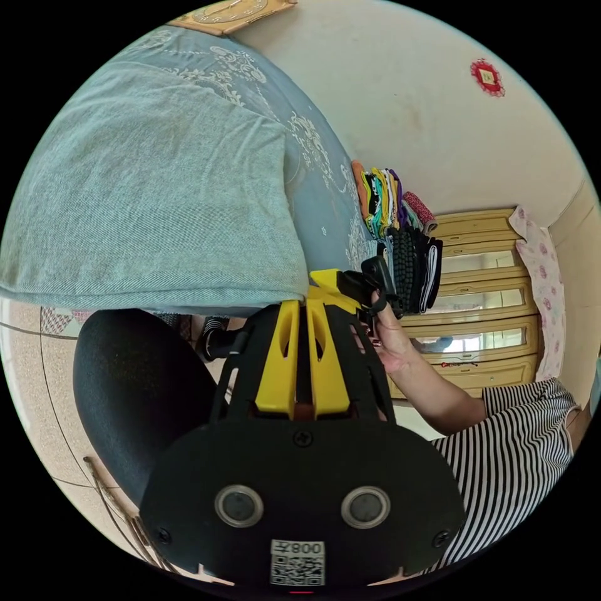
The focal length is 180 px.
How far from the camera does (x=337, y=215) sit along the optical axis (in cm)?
52.0

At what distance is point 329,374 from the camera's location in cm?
7.3

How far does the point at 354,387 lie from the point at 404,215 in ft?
3.253

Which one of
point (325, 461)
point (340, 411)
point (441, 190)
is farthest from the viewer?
point (441, 190)

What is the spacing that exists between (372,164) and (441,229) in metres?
0.964

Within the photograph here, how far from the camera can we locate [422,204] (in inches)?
39.65

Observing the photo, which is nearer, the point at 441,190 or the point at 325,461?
the point at 325,461

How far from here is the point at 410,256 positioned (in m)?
0.713

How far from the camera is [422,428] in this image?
1235 mm

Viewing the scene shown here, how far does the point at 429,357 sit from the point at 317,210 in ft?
5.501

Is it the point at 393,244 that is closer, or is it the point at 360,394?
the point at 360,394

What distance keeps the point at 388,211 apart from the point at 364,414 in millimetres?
964

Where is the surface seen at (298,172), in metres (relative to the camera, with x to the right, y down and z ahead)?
(-0.010, -0.318, 0.348)

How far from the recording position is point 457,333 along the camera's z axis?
125.0 cm

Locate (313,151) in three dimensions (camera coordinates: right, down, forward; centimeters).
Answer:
(3.7, -50.1, 44.1)

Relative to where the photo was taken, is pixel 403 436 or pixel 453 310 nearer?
pixel 403 436

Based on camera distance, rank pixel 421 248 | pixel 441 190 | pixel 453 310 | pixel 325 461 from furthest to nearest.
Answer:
1. pixel 453 310
2. pixel 441 190
3. pixel 421 248
4. pixel 325 461

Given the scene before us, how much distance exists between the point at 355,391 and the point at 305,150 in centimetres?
58.6

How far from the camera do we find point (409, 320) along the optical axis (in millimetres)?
1531

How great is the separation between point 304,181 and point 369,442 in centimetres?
47.6

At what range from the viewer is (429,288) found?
67.8 cm

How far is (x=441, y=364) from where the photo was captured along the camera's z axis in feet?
4.253

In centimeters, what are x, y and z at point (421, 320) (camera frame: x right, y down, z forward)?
(114.3, 13.9, 146.4)
